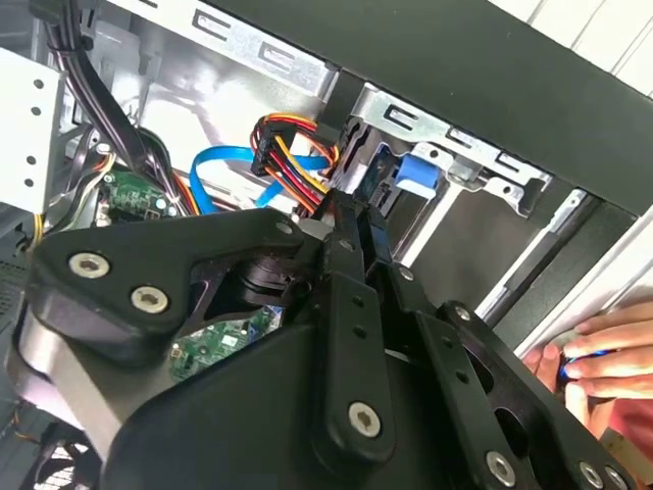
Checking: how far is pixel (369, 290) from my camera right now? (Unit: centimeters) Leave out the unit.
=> 9.8
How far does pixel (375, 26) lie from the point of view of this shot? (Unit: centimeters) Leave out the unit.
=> 12.6
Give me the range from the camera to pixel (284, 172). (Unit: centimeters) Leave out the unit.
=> 16.5
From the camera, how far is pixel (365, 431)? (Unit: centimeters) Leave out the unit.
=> 6.1
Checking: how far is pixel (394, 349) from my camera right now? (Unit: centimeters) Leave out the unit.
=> 10.7
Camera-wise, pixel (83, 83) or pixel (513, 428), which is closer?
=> pixel (513, 428)
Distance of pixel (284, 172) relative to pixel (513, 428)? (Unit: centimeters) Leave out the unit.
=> 11.8
